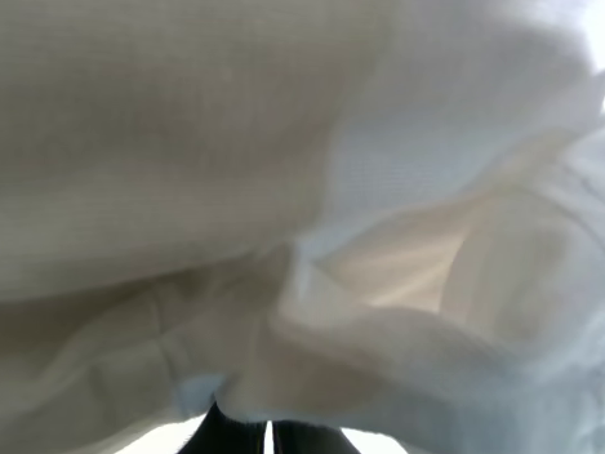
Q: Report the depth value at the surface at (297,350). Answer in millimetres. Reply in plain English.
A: From the lens, the surface at (297,350) is about 83 mm away.
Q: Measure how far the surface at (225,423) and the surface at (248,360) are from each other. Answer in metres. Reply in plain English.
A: The direct distance between the surface at (225,423) and the surface at (248,360) works out to 0.019 m.
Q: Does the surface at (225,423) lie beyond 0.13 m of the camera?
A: Nope.
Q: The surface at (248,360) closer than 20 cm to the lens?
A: Yep.
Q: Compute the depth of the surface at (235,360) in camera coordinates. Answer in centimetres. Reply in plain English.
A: The surface at (235,360) lies at roughly 8.0 cm from the camera.
